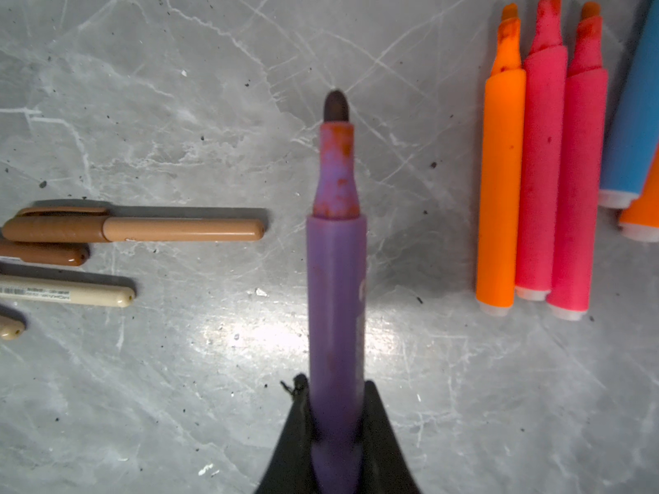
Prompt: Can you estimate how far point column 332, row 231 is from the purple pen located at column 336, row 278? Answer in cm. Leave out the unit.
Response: 1.0

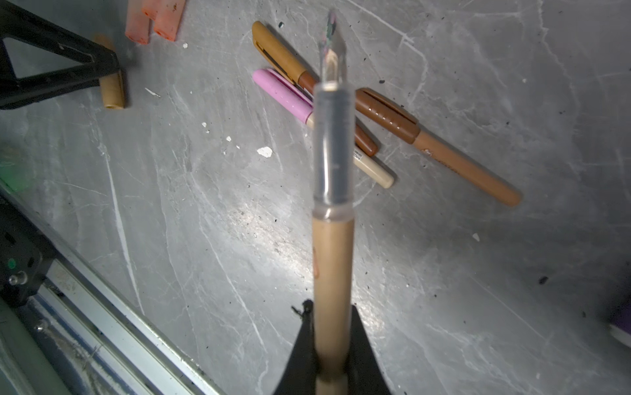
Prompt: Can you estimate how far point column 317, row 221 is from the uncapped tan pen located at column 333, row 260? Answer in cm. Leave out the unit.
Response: 1.1

